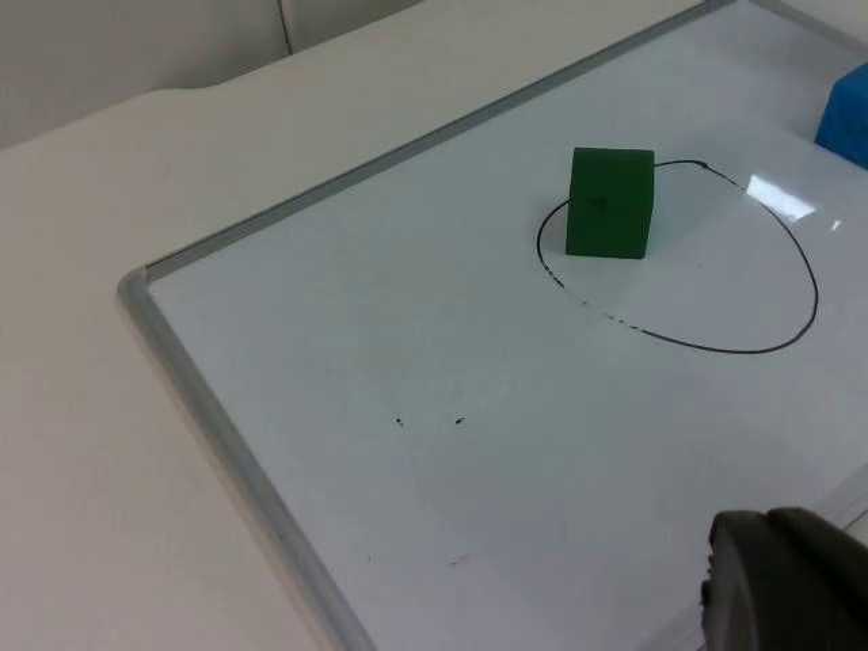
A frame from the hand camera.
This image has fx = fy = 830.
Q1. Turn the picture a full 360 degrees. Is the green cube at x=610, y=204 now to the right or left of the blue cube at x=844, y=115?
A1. left

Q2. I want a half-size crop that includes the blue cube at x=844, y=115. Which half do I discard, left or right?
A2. left

